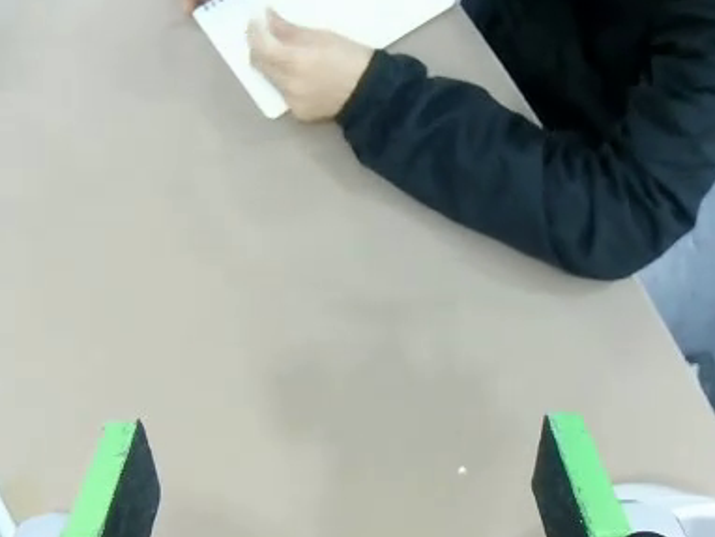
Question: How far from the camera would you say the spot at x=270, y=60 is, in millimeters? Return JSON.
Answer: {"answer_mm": 547}

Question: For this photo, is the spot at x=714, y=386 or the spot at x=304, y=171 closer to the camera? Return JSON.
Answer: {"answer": "spot at x=304, y=171"}

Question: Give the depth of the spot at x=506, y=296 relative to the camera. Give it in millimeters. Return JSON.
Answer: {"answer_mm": 569}

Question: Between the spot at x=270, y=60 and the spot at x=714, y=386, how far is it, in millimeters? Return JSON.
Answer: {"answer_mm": 1272}

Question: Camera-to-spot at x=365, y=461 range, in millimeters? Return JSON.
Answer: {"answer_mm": 548}

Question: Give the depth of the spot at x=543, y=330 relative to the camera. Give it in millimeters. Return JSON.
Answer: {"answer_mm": 563}

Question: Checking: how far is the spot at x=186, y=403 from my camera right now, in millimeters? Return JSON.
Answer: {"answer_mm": 558}

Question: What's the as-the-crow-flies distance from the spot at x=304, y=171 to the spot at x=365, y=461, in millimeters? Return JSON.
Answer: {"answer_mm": 253}

